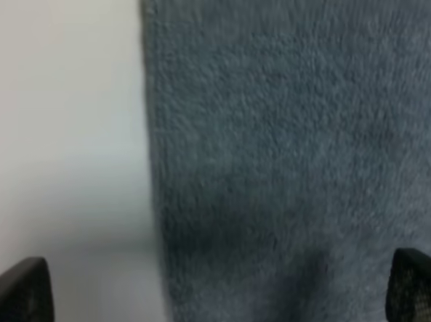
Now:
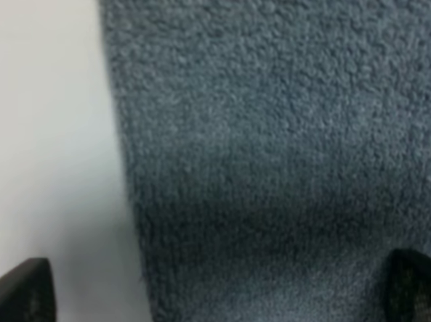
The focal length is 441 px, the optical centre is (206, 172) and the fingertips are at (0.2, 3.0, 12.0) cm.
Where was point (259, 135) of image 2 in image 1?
[253, 160]
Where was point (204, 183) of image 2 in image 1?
[213, 193]
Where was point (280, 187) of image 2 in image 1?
[266, 196]
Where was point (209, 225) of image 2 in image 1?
[215, 222]
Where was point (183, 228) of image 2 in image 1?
[197, 224]
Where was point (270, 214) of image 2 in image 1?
[258, 215]
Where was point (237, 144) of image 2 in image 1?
[237, 166]
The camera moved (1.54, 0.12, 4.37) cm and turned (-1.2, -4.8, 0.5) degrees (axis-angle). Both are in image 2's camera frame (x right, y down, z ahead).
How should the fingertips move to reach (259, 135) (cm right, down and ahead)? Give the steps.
Same point in image 1: (253, 160)
Lens distortion: small
With the camera's turn undone = (253, 160) rotated by (1.2, 4.8, -0.5) degrees = (291, 150)
Parallax in x = 291 - 259 = 32 px
Pixels from centre = 291 - 206 = 85 px
Depth = (focal length * move right - pixels from centre * move ahead) / parallax = (441 * 1.54 - 85 * 4.37) / 32 = (679.14 - 371.45) / 32 = 307.69 / 32 = 9.6 cm
Right of the camera = (x - centre x) * depth / focal length = (259 - 206) * 9.6 / 441 = 1.2 cm
Down from the camera = (y - centre y) * depth / focal length = (135 - 172) * 9.6 / 441 = -0.8 cm
From the fingertips = (right, down, depth) - fingertips = (1.2, -0.8, 9.6) - (0.2, 3.0, 12.0) = (1.0, -3.8, -2.4) cm
Would closing now pinch that exact spot? no
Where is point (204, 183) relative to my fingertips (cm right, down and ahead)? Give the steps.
Same point in image 1: (213, 193)
Lens distortion: small
With the camera's turn undone = (213, 193) rotated by (1.2, 4.8, -0.5) degrees = (250, 184)
Parallax in x = 250 - 204 = 46 px
Pixels from centre = 250 - 206 = 44 px
Depth = (focal length * move right - pixels from centre * move ahead) / parallax = (441 * 1.54 - 44 * 4.37) / 46 = (679.14 - 192.28) / 46 = 486.86 / 46 = 10.6 cm
Right of the camera = (x - centre x) * depth / focal length = (204 - 206) * 10.6 / 441 = 0.0 cm
Down from the camera = (y - centre y) * depth / focal length = (183 - 172) * 10.6 / 441 = 0.3 cm
From the fingertips = (right, down, depth) - fingertips = (0.0, 0.3, 10.6) - (0.2, 3.0, 12.0) = (-0.2, -2.7, -1.4) cm
Would closing now pinch that exact spot? no
